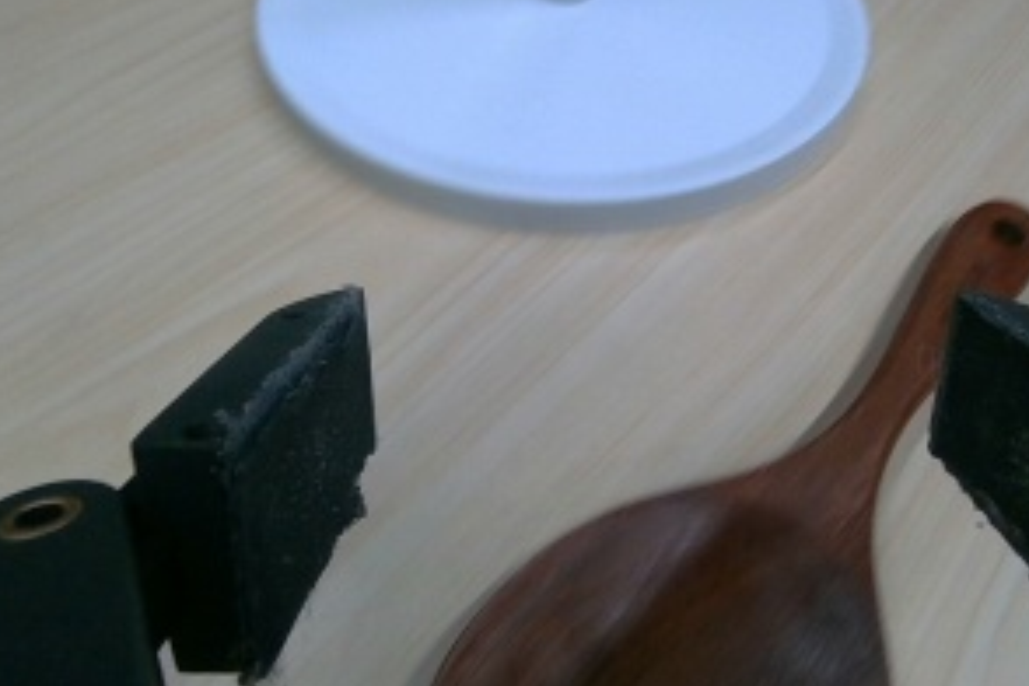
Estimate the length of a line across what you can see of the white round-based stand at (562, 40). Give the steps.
Real span ≈ 20.3 cm
Edge pixels: (257, 40), (869, 40)
Span in the image = 869 − 257 = 612 px
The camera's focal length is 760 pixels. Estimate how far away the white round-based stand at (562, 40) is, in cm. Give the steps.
Distance from the camera = focal length × real span / span in the image = 760 × 20.3 / 612 = 25.2 cm
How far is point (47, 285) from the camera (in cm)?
19.5
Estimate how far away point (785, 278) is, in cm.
20.9
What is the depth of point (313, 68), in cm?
23.4
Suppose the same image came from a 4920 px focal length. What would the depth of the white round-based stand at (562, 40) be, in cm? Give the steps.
Distance from the camera = focal length × real span / span in the image = 4920 × 20.3 / 612 = 163.2 cm
